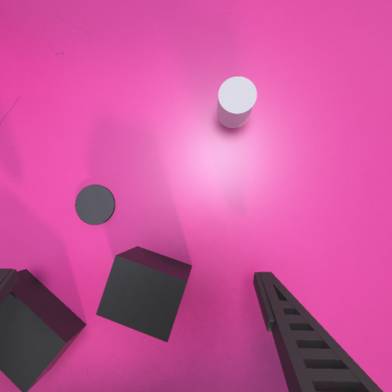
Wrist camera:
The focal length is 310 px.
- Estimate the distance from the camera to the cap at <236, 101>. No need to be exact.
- 117mm
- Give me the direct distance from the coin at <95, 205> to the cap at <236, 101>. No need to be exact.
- 74mm
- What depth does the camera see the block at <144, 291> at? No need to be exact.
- 101mm
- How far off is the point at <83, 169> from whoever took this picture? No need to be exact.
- 138mm
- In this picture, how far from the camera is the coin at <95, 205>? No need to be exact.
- 134mm
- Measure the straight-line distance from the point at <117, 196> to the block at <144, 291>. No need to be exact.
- 51mm
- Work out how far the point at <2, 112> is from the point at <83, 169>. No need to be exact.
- 50mm
